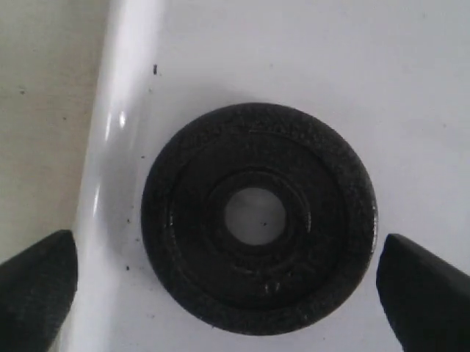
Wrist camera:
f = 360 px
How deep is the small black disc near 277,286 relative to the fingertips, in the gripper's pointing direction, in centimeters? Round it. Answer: It's 1 centimeter.
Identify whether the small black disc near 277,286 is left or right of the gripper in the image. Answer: My answer: right.
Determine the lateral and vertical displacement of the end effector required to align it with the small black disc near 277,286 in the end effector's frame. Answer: Go 1.7 cm to the right and 2.0 cm down.
